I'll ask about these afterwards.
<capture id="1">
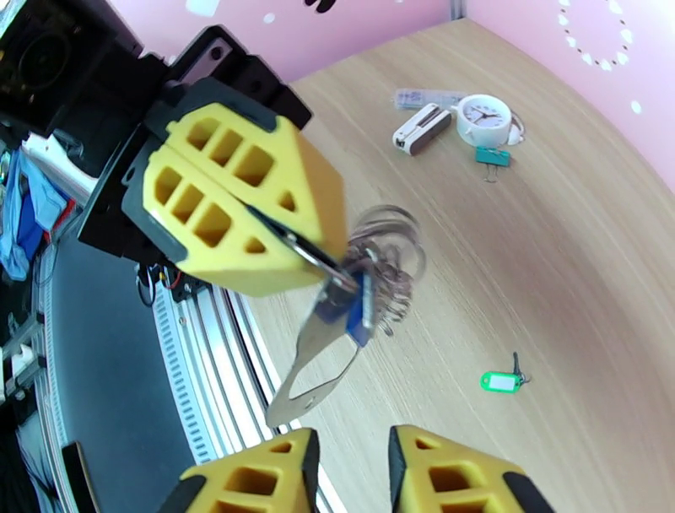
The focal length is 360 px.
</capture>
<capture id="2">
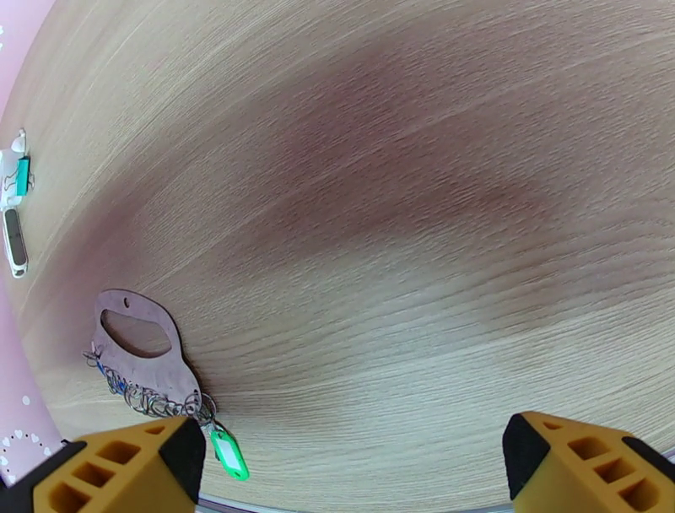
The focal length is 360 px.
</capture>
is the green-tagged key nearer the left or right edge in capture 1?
Right.

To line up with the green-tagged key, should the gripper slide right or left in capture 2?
Left.

